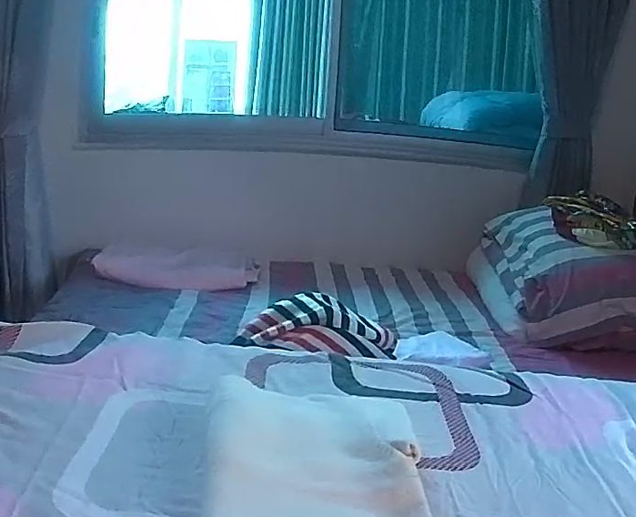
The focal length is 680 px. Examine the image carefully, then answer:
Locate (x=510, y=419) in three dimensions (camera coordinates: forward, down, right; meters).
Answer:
(0.723, 0.174, 0.218)

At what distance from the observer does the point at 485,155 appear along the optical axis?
229.1cm

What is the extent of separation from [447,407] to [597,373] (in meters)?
0.985

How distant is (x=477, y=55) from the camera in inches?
94.36

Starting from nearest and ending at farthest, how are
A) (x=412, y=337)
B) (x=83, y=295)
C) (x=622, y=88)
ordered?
(x=412, y=337)
(x=83, y=295)
(x=622, y=88)

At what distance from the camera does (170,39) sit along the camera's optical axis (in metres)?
2.307

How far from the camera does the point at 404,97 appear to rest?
239.3 cm

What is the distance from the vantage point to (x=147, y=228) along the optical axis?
2246mm

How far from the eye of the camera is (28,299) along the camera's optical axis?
2102 millimetres

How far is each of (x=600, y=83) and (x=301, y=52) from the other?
104.6cm

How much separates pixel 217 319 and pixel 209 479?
1.212 m

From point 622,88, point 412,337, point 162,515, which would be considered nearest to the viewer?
point 162,515

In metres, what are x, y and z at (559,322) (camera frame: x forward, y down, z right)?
(1.681, 0.150, 0.626)

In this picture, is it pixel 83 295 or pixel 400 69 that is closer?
pixel 83 295

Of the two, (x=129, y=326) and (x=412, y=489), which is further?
(x=129, y=326)

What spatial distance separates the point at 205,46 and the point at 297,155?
535 mm

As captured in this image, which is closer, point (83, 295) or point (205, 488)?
point (205, 488)

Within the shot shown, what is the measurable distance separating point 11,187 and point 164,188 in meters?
0.512

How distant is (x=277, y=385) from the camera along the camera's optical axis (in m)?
0.762

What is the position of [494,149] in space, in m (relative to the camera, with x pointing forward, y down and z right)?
(2.295, -0.391, 0.611)

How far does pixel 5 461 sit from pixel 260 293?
1.409m

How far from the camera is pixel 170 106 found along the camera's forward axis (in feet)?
7.766

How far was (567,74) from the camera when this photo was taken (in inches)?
84.61
